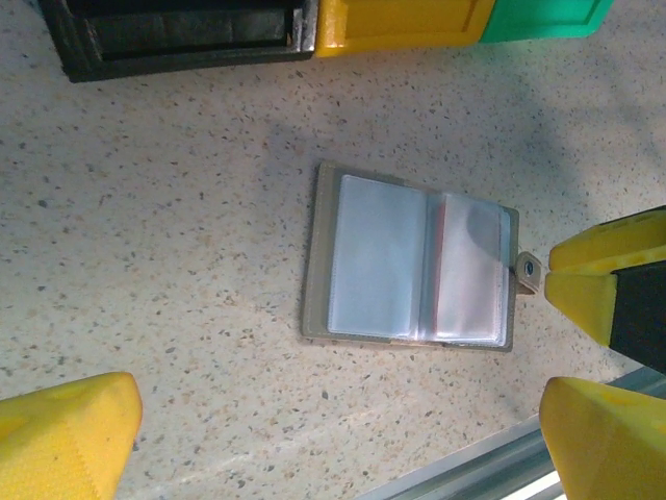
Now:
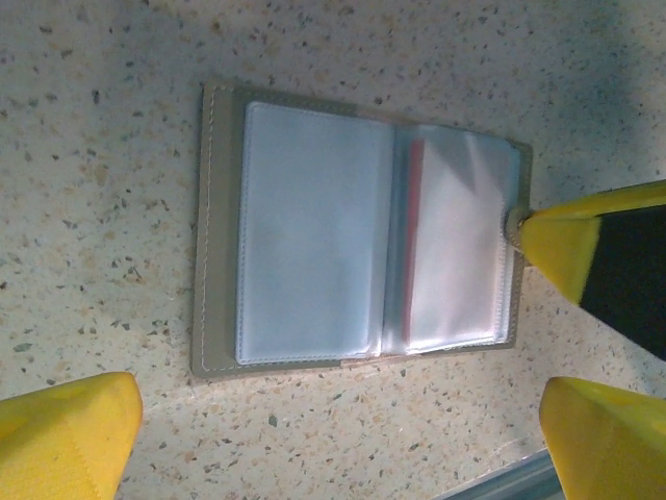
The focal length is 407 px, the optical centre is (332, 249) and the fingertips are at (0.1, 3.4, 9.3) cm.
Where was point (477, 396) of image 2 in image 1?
[471, 373]
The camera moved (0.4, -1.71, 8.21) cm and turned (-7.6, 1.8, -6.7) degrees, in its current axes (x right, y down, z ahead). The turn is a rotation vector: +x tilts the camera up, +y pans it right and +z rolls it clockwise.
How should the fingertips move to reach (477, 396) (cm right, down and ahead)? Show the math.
Same point in image 1: (471, 373)
Lens distortion: small
Corrected for the turn = (471, 373) rotated by (7.6, -1.8, 6.7) degrees = (441, 329)
Disparity in y = 329 - 396 = -67 px
Pixels from centre = 329 - 249 = 80 px
Depth = (focal length * move down - pixels from centre * move ahead) / disparity = (407 * (-1.71) - 80 * 8.21) / (-67) = (-695.97 - 656.8) / (-67) = -1352.77 / (-67) = 20.2 cm
Right of the camera = (x - centre x) * depth / focal length = (477 - 332) * 20.2 / 407 = 7.2 cm
Down from the camera = (y - centre y) * depth / focal length = (396 - 249) * 20.2 / 407 = 7.3 cm
From the fingertips = (right, down, depth) - fingertips = (7.2, 7.3, 20.2) - (0.1, 3.4, 9.3) = (7.1, 3.9, 10.9) cm
Between the fingers? no
